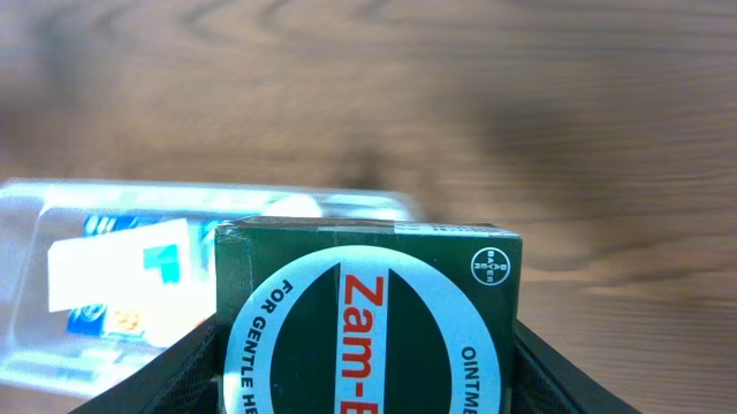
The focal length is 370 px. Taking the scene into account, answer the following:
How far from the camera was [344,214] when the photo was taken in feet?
1.061

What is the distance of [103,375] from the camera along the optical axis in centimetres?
34.0

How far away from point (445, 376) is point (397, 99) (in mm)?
290

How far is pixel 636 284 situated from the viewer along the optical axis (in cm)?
26.8

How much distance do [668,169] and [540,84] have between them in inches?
4.51

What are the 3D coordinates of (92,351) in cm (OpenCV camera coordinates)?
(-25.5, 13.7, 34.7)

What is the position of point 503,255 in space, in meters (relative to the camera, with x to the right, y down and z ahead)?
(0.027, 0.010, 0.073)

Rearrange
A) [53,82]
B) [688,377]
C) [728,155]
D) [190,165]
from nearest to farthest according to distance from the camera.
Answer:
[688,377] → [728,155] → [190,165] → [53,82]

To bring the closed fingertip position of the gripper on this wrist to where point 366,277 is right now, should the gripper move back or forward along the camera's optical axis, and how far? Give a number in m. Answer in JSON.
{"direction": "back", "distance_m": 0.021}

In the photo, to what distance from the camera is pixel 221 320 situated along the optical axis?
3.01 inches

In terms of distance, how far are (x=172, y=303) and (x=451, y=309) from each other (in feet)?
0.957

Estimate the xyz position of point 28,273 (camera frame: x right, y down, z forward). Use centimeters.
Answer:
(-34.6, 7.0, 38.0)

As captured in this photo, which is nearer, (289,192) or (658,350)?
(658,350)

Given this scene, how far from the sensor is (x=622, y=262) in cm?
27.2

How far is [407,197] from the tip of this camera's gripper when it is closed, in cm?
22.7

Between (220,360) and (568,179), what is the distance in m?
0.292

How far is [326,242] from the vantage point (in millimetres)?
74

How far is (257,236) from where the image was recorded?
75mm

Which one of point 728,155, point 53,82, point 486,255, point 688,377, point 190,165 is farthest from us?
point 53,82

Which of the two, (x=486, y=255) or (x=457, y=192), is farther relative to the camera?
(x=457, y=192)

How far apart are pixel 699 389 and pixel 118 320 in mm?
437

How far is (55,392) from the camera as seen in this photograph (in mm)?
348

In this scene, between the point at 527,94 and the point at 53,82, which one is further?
the point at 53,82

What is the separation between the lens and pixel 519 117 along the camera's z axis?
12.12 inches

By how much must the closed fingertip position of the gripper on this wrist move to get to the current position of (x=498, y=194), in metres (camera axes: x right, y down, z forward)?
(0.107, -0.043, 0.205)

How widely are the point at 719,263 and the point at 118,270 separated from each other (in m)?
0.459

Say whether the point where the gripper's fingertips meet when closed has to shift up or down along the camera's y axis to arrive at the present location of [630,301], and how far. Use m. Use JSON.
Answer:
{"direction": "down", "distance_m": 0.035}
